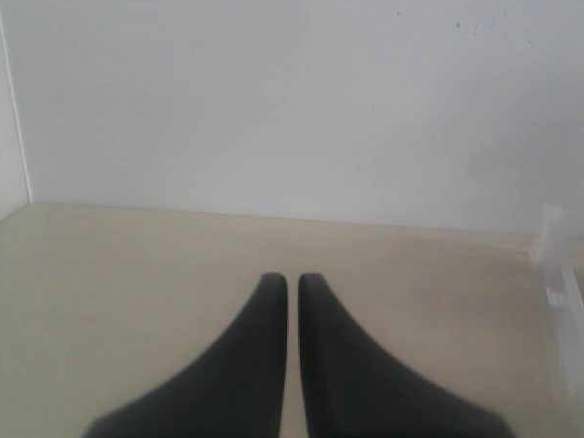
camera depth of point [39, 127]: 656 millimeters
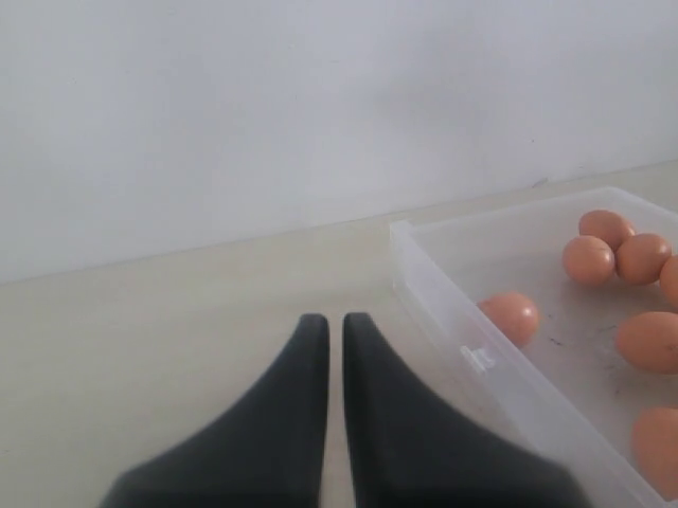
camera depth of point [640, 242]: 443 millimeters
